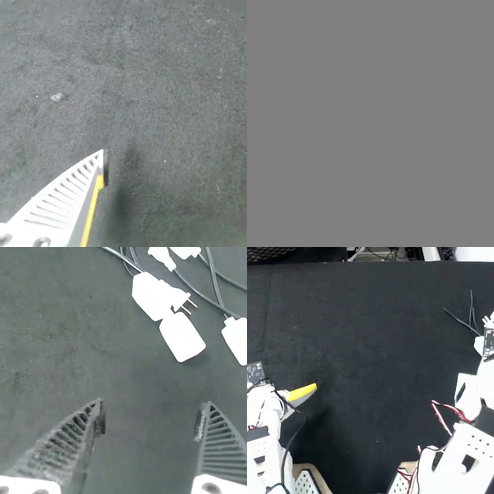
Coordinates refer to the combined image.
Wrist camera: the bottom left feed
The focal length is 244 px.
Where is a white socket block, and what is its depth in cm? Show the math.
Position in the image: (182, 336)
Edges: (167, 315), (193, 356)
Size in the image = √((193 − 167)² + (356 − 315)²) = 49 px
Actual size ≈ 5.4 cm
Depth = focal length × actual size / size in the image = 244 × 5.4 / 49 = 26.9 cm
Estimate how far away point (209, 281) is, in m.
0.30
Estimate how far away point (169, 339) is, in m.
0.27
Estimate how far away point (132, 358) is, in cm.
26.3
